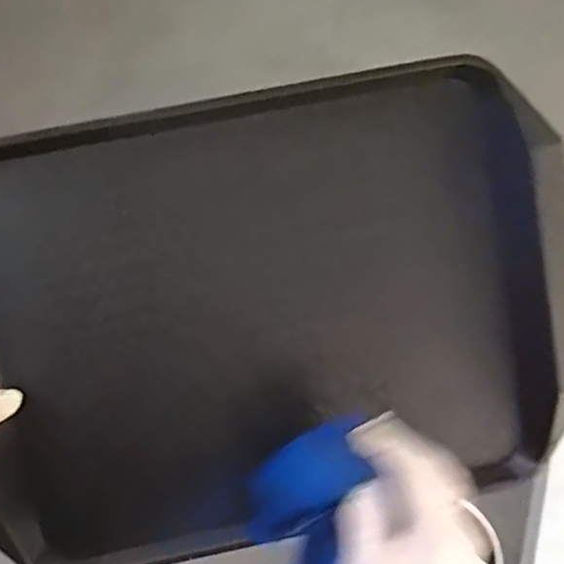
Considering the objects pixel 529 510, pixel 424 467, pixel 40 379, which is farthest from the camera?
pixel 529 510

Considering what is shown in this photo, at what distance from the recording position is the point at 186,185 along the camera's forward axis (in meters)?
0.418

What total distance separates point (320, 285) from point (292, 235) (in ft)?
0.131

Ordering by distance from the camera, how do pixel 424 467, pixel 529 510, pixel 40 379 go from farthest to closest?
1. pixel 529 510
2. pixel 40 379
3. pixel 424 467

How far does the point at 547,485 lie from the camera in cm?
69.3

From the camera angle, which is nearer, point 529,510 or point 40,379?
point 40,379

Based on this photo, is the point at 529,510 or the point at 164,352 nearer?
the point at 164,352

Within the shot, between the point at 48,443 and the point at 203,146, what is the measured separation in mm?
226

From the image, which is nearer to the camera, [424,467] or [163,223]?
[424,467]

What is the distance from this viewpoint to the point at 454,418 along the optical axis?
0.476 m

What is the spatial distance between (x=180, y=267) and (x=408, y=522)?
0.696 feet

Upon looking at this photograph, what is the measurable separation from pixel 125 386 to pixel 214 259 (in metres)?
0.108

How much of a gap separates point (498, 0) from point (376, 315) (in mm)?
2353

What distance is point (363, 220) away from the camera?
1.464 ft

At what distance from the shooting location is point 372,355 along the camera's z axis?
45.8cm

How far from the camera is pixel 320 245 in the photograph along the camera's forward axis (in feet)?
1.461

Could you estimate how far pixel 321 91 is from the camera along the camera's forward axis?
430 mm

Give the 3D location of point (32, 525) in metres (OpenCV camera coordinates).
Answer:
(-0.172, 0.167, 0.415)

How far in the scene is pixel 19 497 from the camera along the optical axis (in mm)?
414

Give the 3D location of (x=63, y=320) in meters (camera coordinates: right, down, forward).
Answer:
(-0.145, 0.026, 0.409)

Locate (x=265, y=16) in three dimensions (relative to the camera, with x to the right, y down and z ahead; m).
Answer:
(-0.066, -0.880, 2.198)

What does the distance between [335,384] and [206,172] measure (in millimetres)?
170

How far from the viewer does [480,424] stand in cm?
47.9
